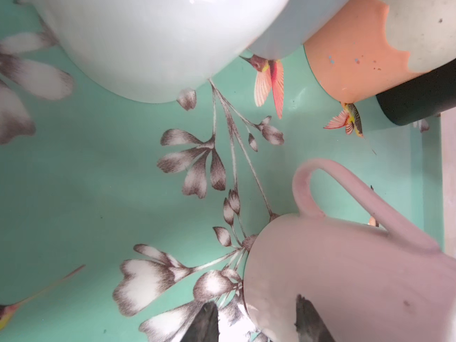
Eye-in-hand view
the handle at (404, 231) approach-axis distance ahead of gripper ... 21mm.
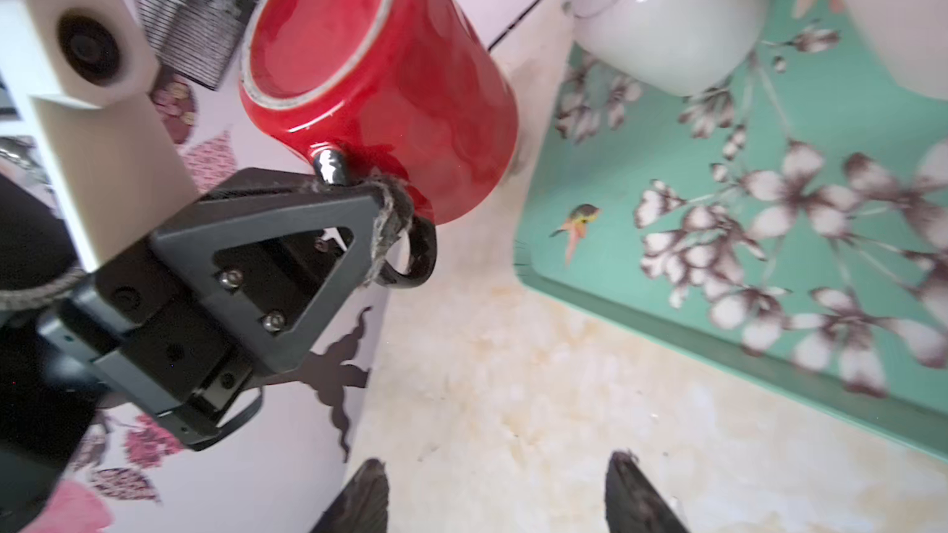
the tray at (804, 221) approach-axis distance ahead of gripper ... 123mm.
